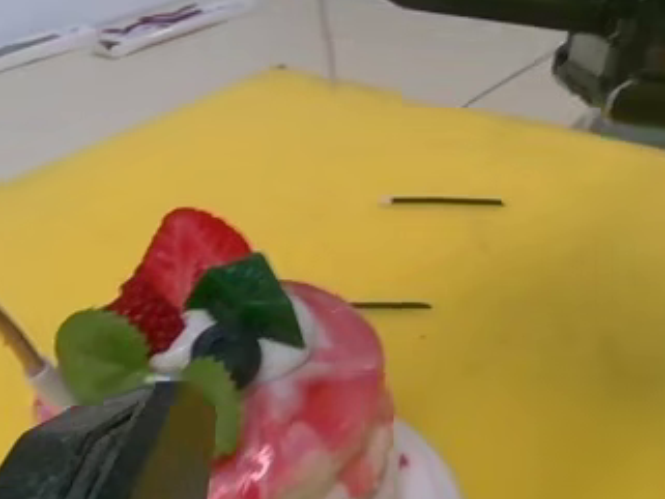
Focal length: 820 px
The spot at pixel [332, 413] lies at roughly 0.18 m from the camera.
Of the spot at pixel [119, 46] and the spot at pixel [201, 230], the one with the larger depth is the spot at pixel [119, 46].
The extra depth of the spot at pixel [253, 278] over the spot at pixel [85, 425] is 0.10 m.
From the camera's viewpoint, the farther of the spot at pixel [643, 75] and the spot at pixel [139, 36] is the spot at pixel [139, 36].
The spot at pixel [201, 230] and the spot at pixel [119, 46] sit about 0.57 m from each other.
